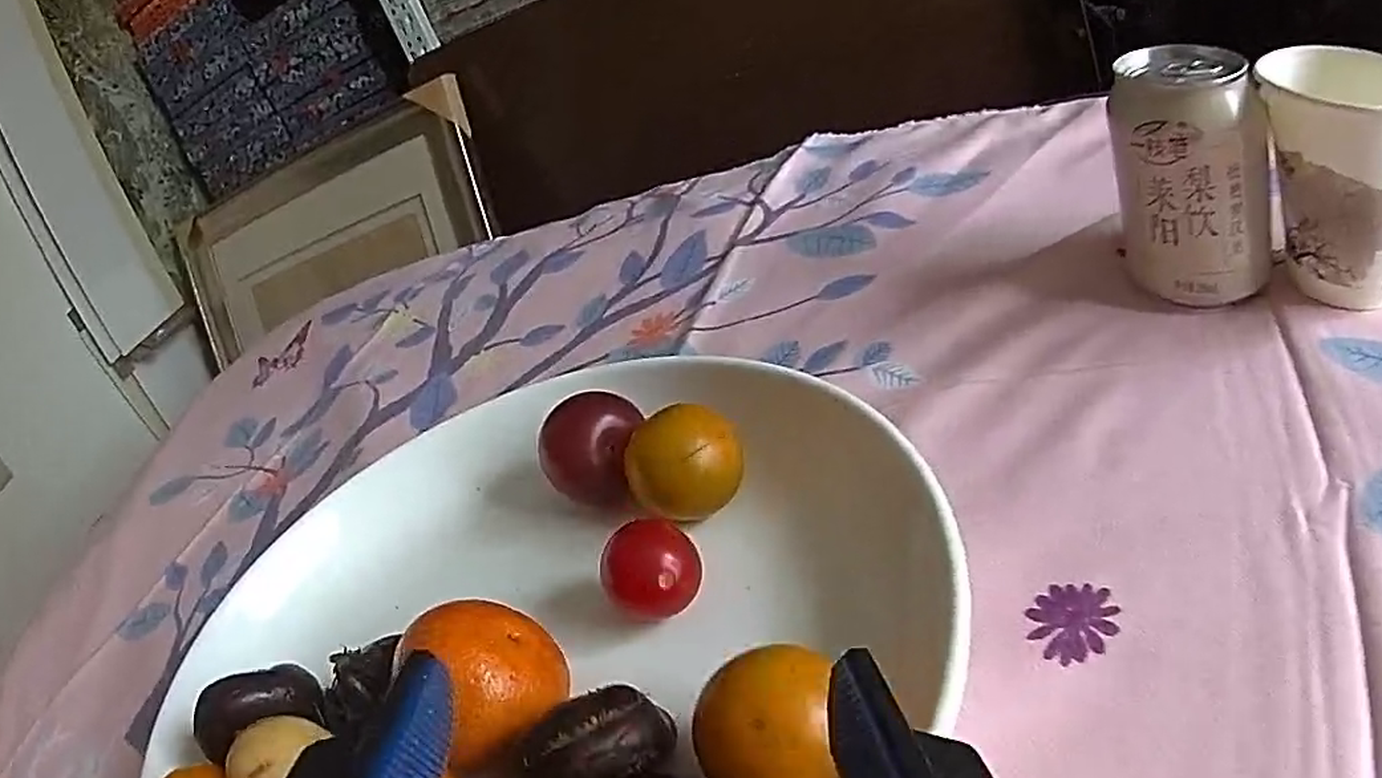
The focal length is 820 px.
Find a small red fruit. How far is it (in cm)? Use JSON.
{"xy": [649, 559], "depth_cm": 22.6}
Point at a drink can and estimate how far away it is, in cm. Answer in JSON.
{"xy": [1187, 121], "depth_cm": 21.4}
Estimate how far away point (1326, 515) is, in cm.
16.6
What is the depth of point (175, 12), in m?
1.169
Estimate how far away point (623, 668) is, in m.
0.229
